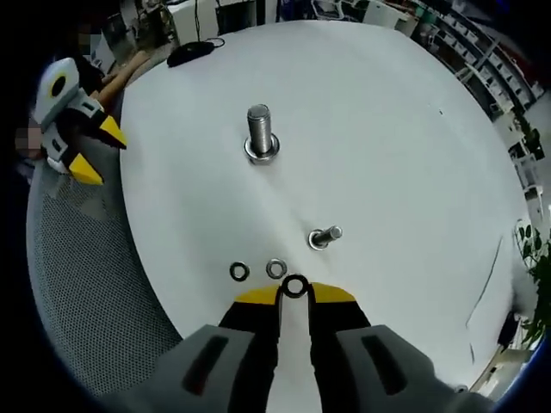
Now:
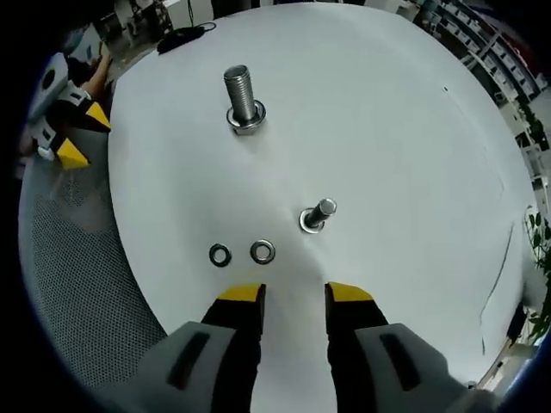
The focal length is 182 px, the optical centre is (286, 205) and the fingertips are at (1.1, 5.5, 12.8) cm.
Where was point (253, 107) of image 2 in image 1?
[269, 142]
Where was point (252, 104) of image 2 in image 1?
[269, 139]
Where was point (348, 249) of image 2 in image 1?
[350, 264]
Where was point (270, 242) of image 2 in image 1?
[283, 260]
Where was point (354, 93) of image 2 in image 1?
[356, 122]
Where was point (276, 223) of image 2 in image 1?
[288, 243]
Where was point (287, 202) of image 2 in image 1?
[298, 225]
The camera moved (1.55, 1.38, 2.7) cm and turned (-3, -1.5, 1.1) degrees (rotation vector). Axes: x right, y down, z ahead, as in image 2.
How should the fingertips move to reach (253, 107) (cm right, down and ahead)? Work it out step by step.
In image 1: (269, 142)
Lens distortion: too large to triangulate
Depth by eye ≈ 13.9 cm
Right of the camera ≈ -2.9 cm
Down from the camera ≈ -8.4 cm
Offset = (right, down, depth) − fingertips = (-2.9, -8.4, 13.9) − (1.1, 5.5, 12.8) = (-4.0, -13.9, 1.1) cm
Between the fingers? no
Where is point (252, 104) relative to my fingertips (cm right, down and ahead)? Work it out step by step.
In image 1: (269, 139)
Lens distortion: too large to triangulate
Depth by eye ≈ 13.5 cm
Right of the camera ≈ -2.9 cm
Down from the camera ≈ -8.5 cm
Offset = (right, down, depth) − fingertips = (-2.9, -8.5, 13.5) − (1.1, 5.5, 12.8) = (-4.0, -14.0, 0.7) cm
Between the fingers? no
